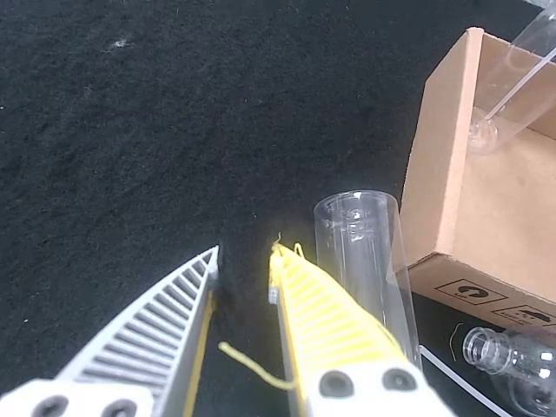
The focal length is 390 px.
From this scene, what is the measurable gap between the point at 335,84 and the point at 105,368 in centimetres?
23.2

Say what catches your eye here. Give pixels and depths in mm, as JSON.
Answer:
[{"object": "black cloth", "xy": [131, 130], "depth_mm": 223}]

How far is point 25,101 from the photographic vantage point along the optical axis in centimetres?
21.9

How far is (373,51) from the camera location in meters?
0.28

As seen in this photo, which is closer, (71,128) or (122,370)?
(122,370)

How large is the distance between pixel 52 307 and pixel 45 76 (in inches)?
5.23

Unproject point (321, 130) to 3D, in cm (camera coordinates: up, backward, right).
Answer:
(4.6, -24.7, 3.3)

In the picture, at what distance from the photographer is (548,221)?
250mm

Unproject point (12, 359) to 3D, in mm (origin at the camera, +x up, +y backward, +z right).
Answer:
(-66, -167, -108)

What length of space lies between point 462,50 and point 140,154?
0.651ft

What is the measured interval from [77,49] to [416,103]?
22.0 centimetres

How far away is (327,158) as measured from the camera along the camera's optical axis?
9.40 inches

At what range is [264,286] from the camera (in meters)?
0.20

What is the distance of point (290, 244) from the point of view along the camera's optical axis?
0.21 metres

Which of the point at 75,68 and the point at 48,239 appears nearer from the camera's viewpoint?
the point at 48,239

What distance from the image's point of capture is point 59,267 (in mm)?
186

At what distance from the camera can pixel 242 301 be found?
19.4 centimetres
